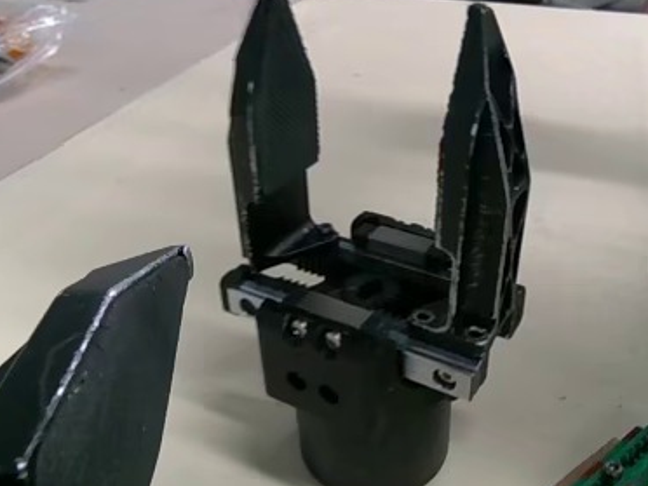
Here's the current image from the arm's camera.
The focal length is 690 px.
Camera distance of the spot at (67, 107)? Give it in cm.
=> 47.7cm
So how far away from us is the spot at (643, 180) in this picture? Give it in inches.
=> 13.8in
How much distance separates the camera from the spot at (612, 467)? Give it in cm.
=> 18.7cm
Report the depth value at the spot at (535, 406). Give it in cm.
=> 22.7cm
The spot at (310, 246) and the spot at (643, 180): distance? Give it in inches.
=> 9.1in
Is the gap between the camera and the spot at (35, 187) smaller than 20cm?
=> Nope
